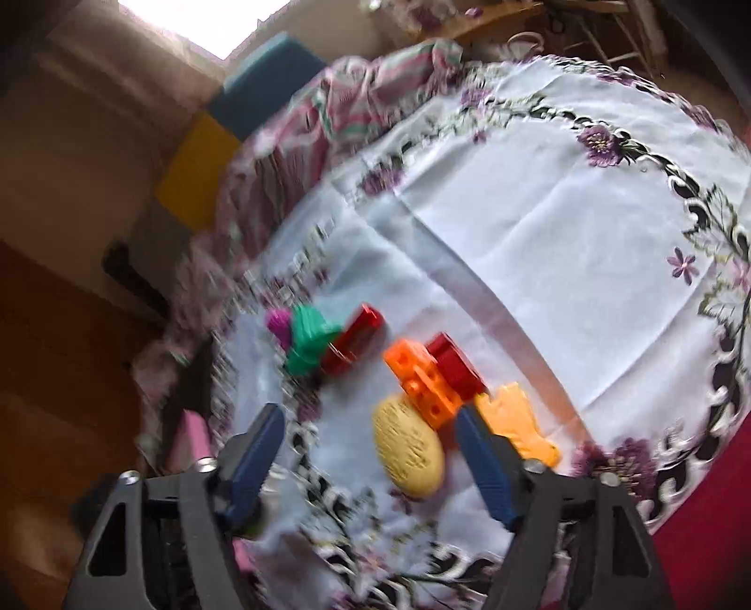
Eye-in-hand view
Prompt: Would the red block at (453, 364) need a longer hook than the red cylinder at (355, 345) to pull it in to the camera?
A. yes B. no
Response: B.

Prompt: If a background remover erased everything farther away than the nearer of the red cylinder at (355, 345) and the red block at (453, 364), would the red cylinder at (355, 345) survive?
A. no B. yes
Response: A.

